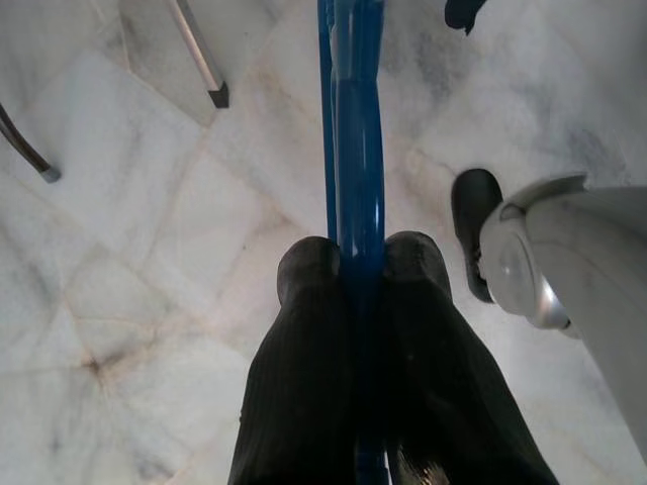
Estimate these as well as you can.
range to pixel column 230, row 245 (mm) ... 657
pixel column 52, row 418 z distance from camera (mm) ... 807
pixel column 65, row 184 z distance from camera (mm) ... 699
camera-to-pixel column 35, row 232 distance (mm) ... 736
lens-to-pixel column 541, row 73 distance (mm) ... 536
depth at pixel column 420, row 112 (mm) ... 570
